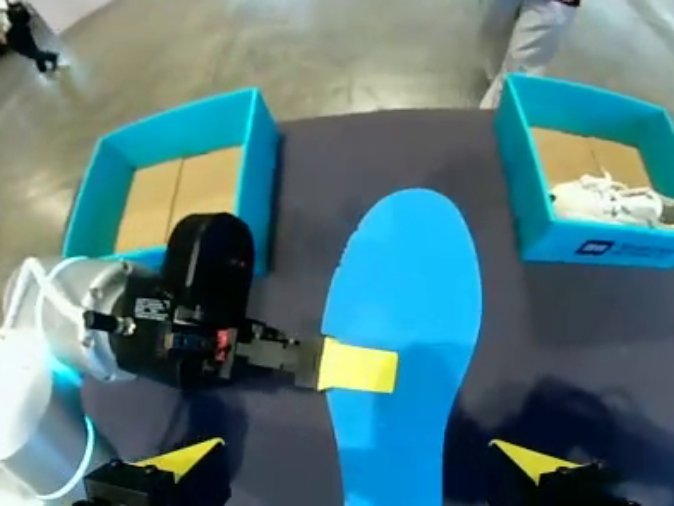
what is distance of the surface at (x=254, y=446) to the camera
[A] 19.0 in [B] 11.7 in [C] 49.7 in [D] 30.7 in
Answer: A
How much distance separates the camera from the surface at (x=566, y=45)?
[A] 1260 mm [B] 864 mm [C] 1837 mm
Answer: C
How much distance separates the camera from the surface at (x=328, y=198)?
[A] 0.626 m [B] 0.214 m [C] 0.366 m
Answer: A
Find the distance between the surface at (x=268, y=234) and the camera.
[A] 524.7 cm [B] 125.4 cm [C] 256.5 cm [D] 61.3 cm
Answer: D
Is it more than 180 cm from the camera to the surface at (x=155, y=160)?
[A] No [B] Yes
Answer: A
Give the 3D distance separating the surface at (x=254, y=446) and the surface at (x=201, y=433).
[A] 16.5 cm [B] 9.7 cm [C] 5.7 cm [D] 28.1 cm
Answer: B
